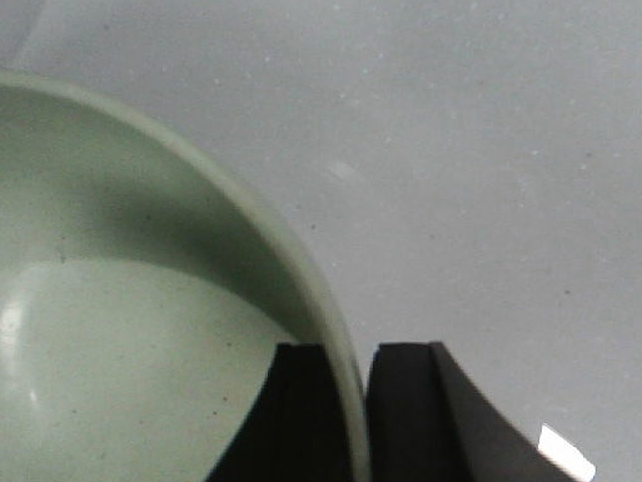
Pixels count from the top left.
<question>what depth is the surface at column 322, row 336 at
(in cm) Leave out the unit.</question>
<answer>15.1</answer>
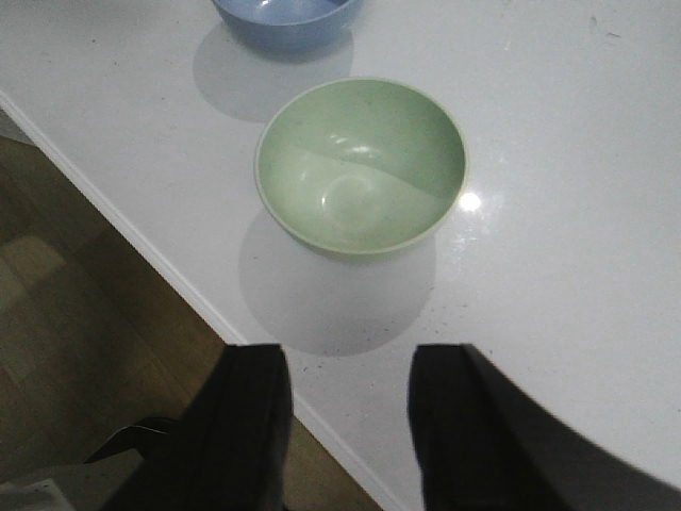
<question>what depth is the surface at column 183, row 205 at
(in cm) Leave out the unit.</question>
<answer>39.7</answer>
